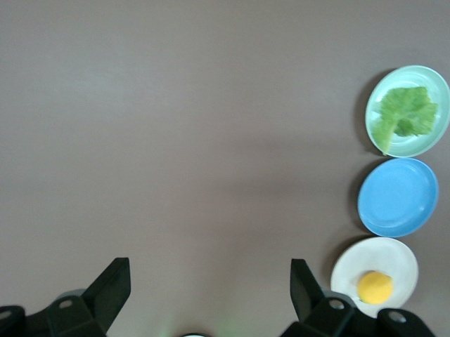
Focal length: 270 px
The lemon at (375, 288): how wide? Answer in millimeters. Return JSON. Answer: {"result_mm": 85}
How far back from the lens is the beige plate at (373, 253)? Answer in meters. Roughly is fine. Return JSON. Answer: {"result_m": 0.68}
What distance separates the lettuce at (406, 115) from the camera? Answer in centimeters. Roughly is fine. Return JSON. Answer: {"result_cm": 60}
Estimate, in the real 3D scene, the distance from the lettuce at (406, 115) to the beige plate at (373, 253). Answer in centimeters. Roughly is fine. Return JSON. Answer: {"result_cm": 35}
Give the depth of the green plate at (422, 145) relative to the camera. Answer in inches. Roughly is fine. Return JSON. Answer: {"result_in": 24}
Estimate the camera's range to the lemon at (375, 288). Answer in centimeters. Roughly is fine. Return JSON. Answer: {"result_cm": 67}
